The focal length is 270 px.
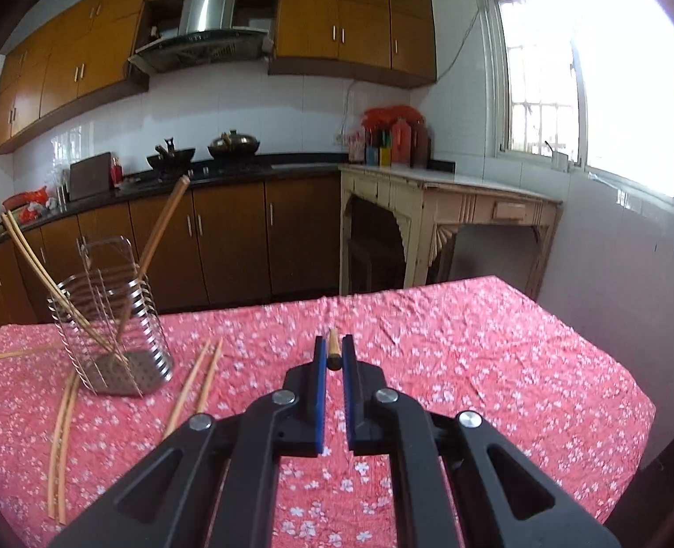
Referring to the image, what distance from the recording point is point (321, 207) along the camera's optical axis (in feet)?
4.499

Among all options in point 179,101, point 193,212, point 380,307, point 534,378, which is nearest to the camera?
point 534,378

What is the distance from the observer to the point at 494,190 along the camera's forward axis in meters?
0.692

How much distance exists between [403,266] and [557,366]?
872 mm

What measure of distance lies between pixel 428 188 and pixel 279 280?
3.399 feet

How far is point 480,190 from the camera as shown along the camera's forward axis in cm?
67.7

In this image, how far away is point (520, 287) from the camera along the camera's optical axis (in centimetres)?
114.4

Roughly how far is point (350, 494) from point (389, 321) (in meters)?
0.256

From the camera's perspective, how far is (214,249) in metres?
1.282

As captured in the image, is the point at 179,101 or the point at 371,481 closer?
the point at 371,481

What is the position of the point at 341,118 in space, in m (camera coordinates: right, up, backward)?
(0.034, 1.099, -1.696)

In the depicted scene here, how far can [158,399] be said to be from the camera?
22.1 centimetres

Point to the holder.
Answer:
(108,326)

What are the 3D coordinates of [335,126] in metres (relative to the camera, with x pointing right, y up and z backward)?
(-0.007, 1.037, -1.710)

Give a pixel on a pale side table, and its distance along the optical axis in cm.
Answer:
(445, 220), 69.6 cm

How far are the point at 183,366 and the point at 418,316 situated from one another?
33.6 cm

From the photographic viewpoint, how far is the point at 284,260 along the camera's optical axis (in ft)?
4.709

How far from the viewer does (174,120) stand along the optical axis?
4.374ft

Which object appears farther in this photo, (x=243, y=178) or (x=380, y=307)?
(x=243, y=178)
